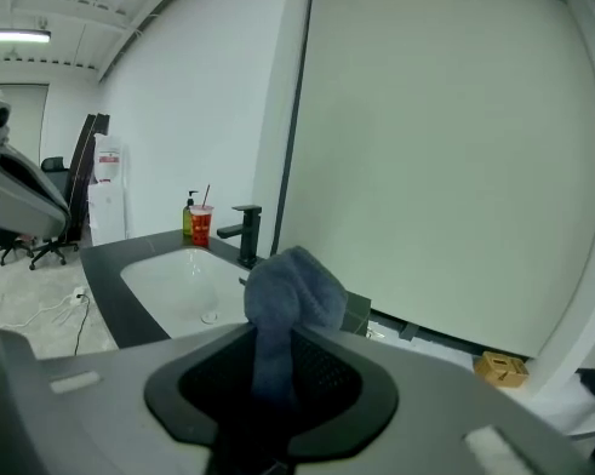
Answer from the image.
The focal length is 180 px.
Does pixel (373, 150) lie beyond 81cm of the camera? nope
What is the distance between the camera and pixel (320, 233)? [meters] 0.805m
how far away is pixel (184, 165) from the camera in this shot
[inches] 33.0in
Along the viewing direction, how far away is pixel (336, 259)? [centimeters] 79.9cm
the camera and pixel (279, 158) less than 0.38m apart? nope
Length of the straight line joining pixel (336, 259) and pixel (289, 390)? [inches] 28.5in
